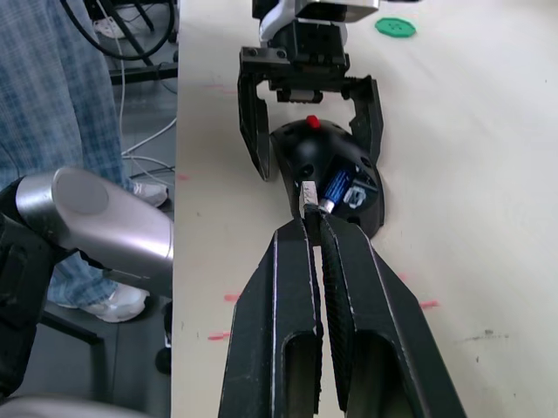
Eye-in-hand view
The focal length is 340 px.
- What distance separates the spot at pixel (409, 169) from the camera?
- The spot at pixel (409, 169) has a depth from the camera of 25.2 cm.
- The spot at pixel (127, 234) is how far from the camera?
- The spot at pixel (127, 234) lies at roughly 38.8 cm from the camera.
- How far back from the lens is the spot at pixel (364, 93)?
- Looking through the camera, the spot at pixel (364, 93) is about 24.7 cm away.
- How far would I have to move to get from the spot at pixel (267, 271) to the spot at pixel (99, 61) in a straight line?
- The Euclidean distance from the spot at pixel (267, 271) to the spot at pixel (99, 61) measures 91.8 cm.
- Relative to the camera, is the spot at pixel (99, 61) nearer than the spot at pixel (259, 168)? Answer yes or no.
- no
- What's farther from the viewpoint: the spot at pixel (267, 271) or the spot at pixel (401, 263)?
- From the camera's viewpoint, the farther of the spot at pixel (267, 271) and the spot at pixel (401, 263) is the spot at pixel (401, 263).
